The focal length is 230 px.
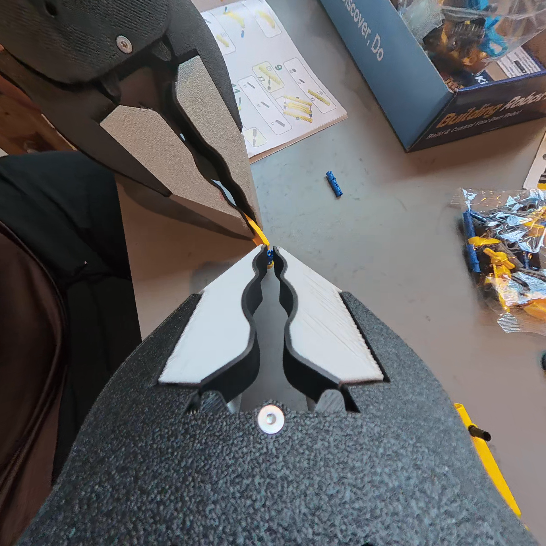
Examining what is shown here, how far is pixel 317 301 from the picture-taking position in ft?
0.304

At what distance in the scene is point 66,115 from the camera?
98 mm

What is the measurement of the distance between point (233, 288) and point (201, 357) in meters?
0.036

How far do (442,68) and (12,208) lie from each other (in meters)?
0.502

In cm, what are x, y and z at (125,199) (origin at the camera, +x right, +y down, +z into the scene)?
(-11.6, -5.8, 18.1)

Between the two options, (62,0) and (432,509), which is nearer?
(432,509)

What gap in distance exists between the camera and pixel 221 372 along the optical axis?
0.065m

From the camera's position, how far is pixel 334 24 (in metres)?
0.259

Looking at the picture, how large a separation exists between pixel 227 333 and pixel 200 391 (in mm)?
20

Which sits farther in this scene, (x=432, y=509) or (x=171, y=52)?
(x=171, y=52)

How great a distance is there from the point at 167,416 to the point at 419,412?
0.204ft

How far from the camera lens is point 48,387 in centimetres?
20.7

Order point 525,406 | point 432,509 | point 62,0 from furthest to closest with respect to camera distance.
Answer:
point 525,406 > point 62,0 > point 432,509

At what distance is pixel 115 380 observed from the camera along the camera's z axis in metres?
0.063

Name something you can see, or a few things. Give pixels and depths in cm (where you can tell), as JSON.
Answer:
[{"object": "small blue pin", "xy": [270, 254]}, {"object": "blue cardboard box", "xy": [413, 97], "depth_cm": 19.5}]

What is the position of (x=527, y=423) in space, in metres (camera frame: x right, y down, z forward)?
(0.181, 0.107, 0.163)

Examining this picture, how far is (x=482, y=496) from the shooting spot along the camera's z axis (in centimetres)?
4.4

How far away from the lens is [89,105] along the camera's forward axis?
101 mm
